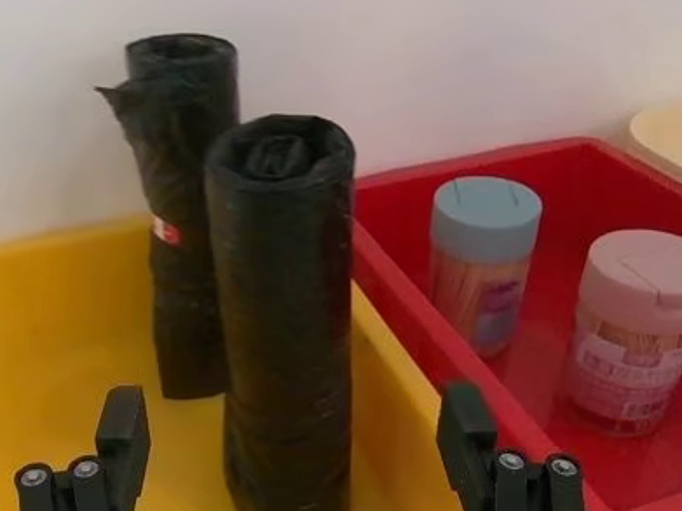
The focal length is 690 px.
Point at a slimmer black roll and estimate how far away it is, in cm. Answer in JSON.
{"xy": [173, 213], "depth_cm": 29.2}
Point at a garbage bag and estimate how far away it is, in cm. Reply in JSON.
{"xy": [283, 335], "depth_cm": 20.5}
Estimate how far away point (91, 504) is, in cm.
14.4
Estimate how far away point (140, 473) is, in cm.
16.2
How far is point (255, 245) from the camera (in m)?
0.184
